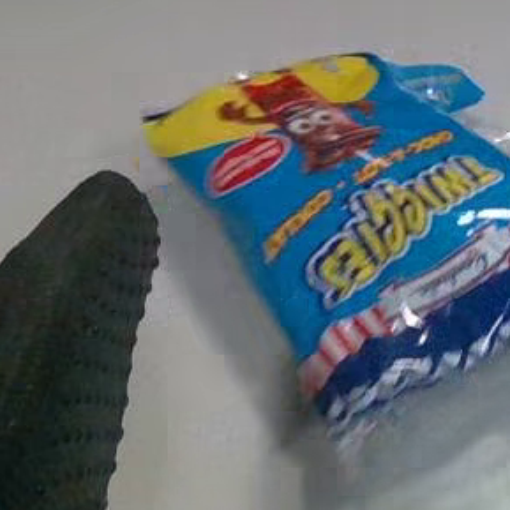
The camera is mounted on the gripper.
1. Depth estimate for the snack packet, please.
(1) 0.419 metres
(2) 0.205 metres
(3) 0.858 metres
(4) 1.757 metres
2
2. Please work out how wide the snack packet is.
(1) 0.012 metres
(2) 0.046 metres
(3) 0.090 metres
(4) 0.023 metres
3
